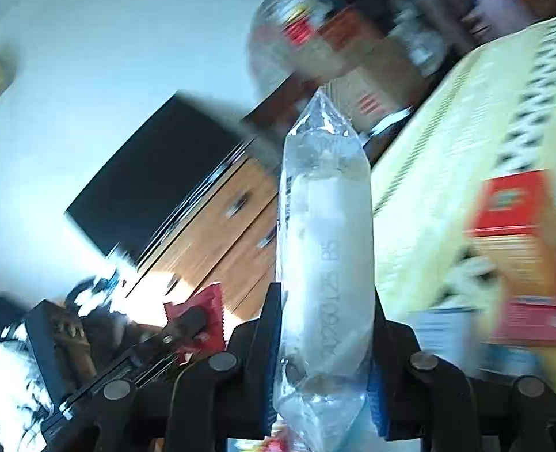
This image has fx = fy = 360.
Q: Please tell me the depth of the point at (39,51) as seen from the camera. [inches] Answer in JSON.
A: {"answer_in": 57.2}
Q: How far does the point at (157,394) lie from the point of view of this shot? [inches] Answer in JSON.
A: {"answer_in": 3.1}
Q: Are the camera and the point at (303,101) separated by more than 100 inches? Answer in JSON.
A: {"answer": false}
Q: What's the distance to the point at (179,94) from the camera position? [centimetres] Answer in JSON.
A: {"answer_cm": 170.3}
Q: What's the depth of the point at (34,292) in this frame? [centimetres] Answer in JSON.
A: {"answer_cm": 143.4}
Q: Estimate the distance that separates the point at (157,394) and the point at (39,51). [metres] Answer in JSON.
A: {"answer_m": 2.147}
